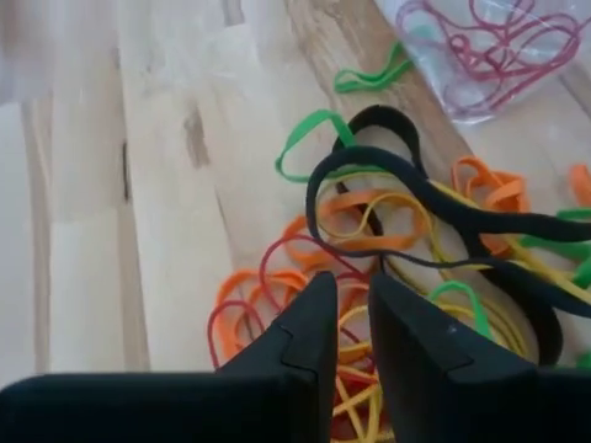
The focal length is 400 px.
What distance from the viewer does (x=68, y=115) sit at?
0.822 feet

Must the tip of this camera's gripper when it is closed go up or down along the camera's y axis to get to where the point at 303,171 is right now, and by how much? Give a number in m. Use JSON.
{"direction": "up", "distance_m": 0.045}

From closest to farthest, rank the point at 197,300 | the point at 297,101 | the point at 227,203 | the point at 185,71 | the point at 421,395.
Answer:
the point at 421,395 < the point at 197,300 < the point at 227,203 < the point at 297,101 < the point at 185,71

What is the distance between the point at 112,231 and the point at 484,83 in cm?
22.2

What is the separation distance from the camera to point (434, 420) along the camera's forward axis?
0.205ft

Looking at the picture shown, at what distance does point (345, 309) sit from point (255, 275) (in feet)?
0.149

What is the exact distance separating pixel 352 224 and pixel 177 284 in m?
0.088

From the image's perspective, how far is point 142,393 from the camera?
0.035 meters

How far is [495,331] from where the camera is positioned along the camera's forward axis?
16.3 centimetres

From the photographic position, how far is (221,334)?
17.6 cm

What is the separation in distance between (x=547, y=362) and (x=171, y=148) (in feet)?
0.691

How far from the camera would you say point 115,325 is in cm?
18.6

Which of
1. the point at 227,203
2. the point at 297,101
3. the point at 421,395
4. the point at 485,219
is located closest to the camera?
the point at 421,395

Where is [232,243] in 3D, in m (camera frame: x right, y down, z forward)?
(-0.031, 0.011, 0.198)

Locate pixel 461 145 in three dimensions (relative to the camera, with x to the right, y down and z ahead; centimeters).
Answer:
(8.9, -4.0, 20.7)

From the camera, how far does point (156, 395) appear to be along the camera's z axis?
0.035 meters

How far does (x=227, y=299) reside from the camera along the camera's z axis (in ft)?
0.605

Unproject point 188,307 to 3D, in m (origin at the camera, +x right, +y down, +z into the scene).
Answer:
(-0.049, 0.039, 0.186)

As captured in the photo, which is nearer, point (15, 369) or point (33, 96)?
point (15, 369)

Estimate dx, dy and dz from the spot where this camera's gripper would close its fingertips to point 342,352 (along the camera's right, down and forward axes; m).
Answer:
(0.001, 0.032, 0.043)

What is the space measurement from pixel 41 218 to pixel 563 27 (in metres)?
0.323

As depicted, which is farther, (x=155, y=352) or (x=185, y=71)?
(x=185, y=71)

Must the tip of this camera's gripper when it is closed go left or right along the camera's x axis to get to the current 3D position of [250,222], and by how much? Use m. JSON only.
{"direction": "left", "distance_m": 0.039}

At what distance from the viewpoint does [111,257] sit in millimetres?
202

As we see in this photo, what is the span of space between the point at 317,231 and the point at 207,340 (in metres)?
0.068

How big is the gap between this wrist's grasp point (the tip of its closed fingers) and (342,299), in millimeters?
66

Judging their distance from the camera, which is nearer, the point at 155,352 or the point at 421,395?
the point at 421,395
